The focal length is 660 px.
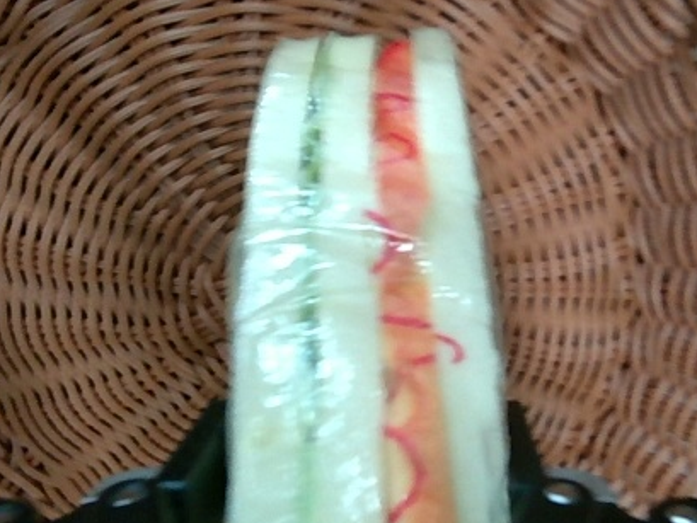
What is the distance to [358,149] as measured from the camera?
0.456 feet

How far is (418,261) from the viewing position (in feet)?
0.440

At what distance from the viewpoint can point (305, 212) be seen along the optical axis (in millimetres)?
136

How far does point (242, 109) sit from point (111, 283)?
0.224 feet

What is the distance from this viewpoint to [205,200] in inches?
8.32

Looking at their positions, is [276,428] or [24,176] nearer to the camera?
[276,428]

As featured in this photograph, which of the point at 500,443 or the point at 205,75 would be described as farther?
the point at 205,75

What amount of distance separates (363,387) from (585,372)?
10.9cm

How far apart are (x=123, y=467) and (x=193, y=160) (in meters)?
0.106

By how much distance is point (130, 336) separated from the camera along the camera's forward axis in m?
0.221

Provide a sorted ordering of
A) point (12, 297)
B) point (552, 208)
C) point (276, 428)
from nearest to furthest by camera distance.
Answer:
point (276, 428), point (552, 208), point (12, 297)

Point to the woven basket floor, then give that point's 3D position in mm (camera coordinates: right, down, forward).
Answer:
(60,176), at (-86, -26, 208)

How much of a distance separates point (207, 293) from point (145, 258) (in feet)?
0.071

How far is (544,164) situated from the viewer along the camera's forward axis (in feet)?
0.631

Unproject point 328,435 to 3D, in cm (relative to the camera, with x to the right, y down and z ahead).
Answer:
(-0.3, 3.2, 12.5)

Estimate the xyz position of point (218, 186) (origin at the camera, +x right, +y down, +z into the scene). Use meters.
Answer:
(-0.040, -0.024, 0.209)

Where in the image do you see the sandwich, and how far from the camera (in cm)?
(367, 312), 13.1 cm

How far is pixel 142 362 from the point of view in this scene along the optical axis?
0.223m

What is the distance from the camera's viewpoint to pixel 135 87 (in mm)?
200
